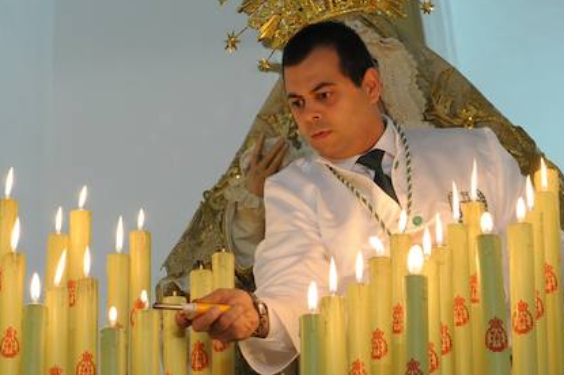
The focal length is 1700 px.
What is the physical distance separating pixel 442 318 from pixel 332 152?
39.5 inches

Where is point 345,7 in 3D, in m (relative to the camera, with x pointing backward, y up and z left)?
(-3.59, 0.38, -0.13)

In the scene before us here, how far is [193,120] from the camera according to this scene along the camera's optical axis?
5.64 metres

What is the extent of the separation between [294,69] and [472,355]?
995 mm

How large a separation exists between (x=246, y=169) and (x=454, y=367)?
1318 millimetres

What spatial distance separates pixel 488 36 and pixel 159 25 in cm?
244

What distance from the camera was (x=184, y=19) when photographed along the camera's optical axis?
5760mm

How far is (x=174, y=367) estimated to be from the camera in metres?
2.59

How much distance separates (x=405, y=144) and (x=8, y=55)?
2.36 metres

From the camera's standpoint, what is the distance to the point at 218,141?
5601 millimetres

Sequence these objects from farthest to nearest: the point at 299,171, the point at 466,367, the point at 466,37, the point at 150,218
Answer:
the point at 466,37, the point at 150,218, the point at 299,171, the point at 466,367

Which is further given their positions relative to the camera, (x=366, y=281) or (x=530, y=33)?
(x=530, y=33)

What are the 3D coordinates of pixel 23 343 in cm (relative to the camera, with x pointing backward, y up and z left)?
(-248, -23, 38)

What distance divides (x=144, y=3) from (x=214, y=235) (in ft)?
7.64

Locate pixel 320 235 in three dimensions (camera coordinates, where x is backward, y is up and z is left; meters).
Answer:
(-3.31, -0.09, -0.07)

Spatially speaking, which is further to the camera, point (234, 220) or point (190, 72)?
point (190, 72)

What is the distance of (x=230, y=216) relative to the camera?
3606mm

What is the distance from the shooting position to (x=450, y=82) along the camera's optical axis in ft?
12.4

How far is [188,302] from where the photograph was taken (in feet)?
8.59

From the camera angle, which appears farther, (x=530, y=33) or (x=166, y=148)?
(x=530, y=33)

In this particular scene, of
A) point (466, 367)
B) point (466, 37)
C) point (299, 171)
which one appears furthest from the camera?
point (466, 37)

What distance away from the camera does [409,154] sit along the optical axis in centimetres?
348

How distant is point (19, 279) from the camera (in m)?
2.62
